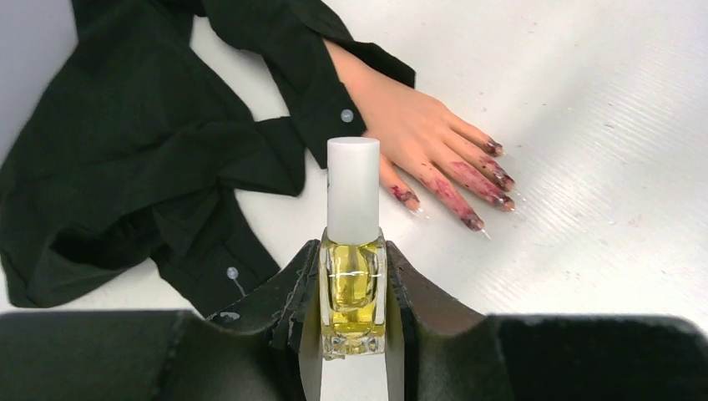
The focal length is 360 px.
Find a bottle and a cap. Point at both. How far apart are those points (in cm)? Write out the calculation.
Bottle: pixel (352, 246), depth ≈ 11.0 cm
Cap: pixel (352, 150), depth ≈ 10.1 cm
Difference in the image plane ≈ 2.7 cm
Depth difference = 11.0 - 10.1 = 0.9 cm
Total distance = √(difference in the image plane² + depth difference²) = √(2.7² + 0.9²) = 2.8 cm
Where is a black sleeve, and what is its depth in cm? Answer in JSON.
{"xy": [276, 28], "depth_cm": 34.7}
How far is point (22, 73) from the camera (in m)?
0.443
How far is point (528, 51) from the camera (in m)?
0.335
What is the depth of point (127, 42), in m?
0.411
